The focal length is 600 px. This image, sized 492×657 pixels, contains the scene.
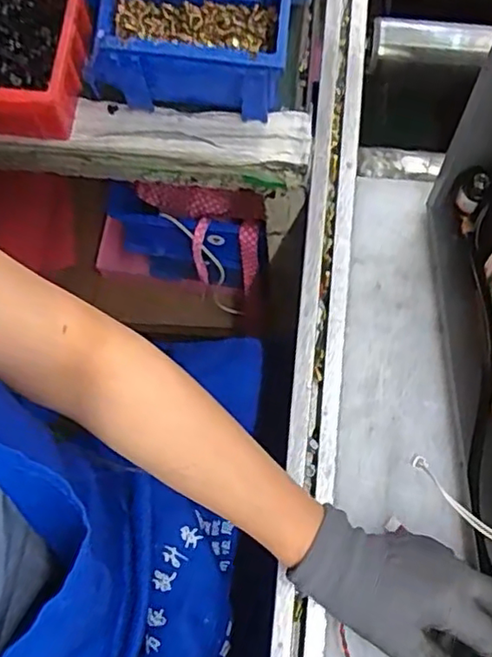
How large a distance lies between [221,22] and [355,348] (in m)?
0.30

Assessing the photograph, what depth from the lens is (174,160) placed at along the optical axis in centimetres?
54.3

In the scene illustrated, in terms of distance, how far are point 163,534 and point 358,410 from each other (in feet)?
0.67

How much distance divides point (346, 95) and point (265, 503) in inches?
15.40

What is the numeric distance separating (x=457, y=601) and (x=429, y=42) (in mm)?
532

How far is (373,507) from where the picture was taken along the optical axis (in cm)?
44.9

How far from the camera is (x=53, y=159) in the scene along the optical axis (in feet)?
1.84

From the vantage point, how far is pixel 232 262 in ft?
2.54

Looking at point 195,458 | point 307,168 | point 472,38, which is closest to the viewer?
point 195,458

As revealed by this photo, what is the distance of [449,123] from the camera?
65.1 cm

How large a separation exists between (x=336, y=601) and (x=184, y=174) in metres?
0.38

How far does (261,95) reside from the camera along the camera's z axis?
524 mm

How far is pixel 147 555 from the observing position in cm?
51.3

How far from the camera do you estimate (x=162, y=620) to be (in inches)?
19.42

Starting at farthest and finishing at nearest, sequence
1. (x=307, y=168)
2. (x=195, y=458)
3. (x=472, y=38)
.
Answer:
(x=472, y=38) → (x=307, y=168) → (x=195, y=458)

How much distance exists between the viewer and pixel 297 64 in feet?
1.83

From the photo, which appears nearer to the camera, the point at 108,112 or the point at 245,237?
the point at 108,112

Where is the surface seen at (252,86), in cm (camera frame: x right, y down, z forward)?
(1.0, -19.0, 51.9)

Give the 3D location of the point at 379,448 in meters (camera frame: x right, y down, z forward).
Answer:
(0.108, 0.097, 0.463)

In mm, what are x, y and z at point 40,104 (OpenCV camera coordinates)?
(-153, -165, 509)

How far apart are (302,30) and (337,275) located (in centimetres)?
22.1
